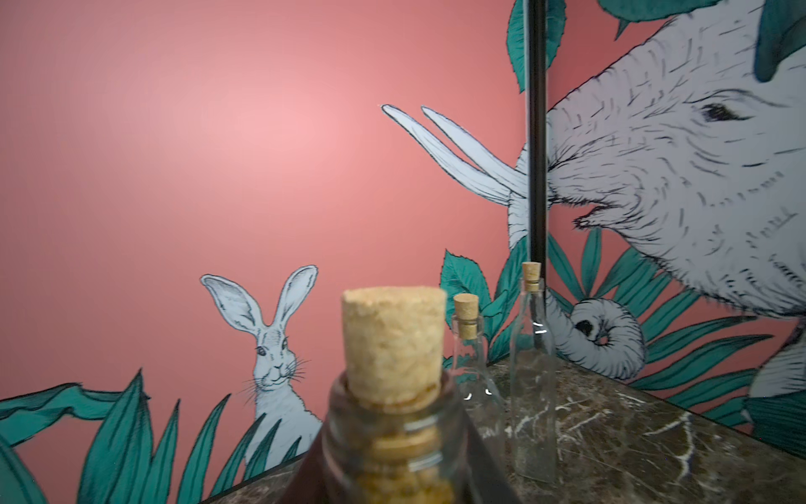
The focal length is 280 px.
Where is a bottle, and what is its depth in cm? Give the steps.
Position in the image: (533, 359)
Opposite edges: (533, 262), (533, 479)
Size in the image = 479 - 262 = 217 px
True size ≈ 27.5 cm
Depth = focal length · true size / size in the image = 280 · 27.5 / 217 = 35.5 cm
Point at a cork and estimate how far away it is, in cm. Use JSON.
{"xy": [530, 266], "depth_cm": 37.2}
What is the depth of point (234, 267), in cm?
42.1
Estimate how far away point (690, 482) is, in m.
0.367
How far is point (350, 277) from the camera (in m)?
0.518
